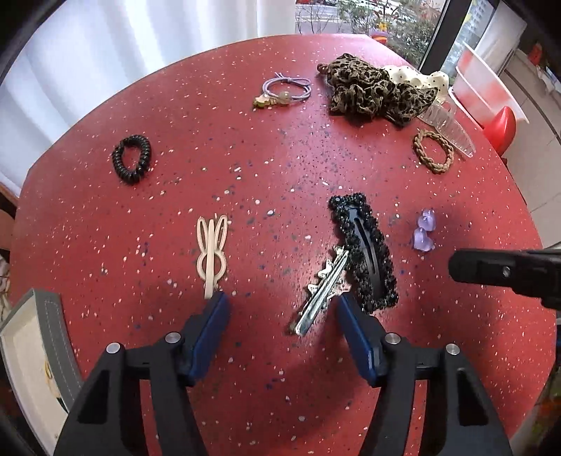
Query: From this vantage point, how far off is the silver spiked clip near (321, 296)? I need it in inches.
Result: 4.8 inches.
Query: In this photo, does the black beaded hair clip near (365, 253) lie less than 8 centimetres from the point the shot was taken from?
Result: No.
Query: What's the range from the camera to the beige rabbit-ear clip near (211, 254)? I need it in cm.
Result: 12.9 centimetres.
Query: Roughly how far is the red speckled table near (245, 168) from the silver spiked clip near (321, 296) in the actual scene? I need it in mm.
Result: 103 millimetres.
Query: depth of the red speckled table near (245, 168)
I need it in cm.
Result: 15.2 centimetres.
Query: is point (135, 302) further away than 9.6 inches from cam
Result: No.
